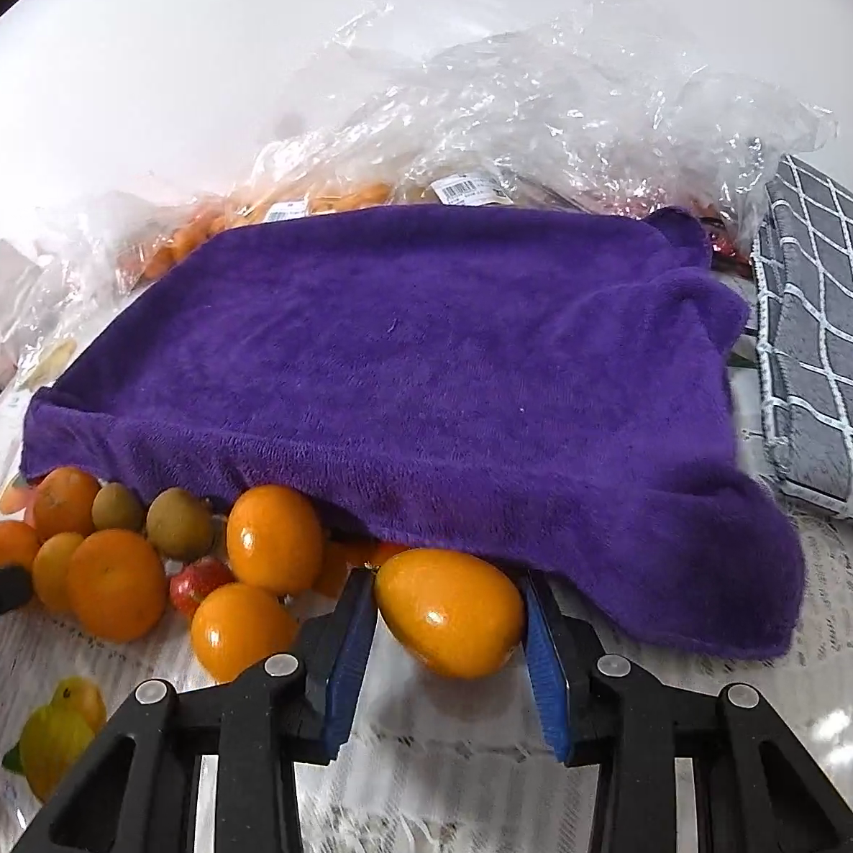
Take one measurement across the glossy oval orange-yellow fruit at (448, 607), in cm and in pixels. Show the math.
Physical span ~ 2.9 cm
Opposite edges: (409, 652), (488, 562)
Span in pixels = sqrt((488 - 409)**2 + (652 - 562)**2) = 120 px
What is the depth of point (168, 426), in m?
0.141
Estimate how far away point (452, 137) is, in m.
0.286
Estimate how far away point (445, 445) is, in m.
0.165
